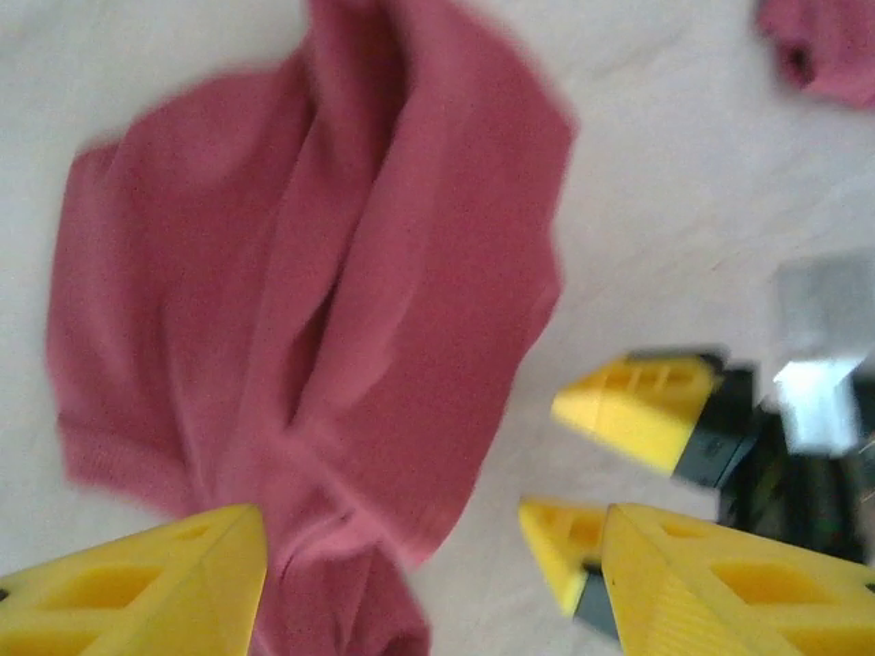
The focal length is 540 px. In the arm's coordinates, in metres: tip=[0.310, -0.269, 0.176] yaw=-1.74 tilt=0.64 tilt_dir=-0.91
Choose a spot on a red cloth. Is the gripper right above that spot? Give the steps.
Red cloth: pixel (305, 286)
Spot straight below the gripper: (303, 435)
Error right in the picture ≈ 0.005 m
Error up in the picture ≈ 0.050 m
Picture right, in the arm's axes = (cos(yaw), sin(yaw)) = (cos(-1.74), sin(-1.74)) = (-0.168, -0.986)
Picture up, in the arm's axes = (-sin(yaw), cos(yaw)) = (0.986, -0.168)
Move = error right · picture right + error up · picture up = 0.005 · (-0.168, -0.986) + 0.050 · (0.986, -0.168) = (0.048, -0.013) m
Target = tip + move = (0.310, -0.269) + (0.048, -0.013) = (0.358, -0.282) m
Distance to move = √(0.048² + (-0.013)²) = 0.050 m
Lined up (within 0.02 m)? 0.050 ≥ 0.02, so no
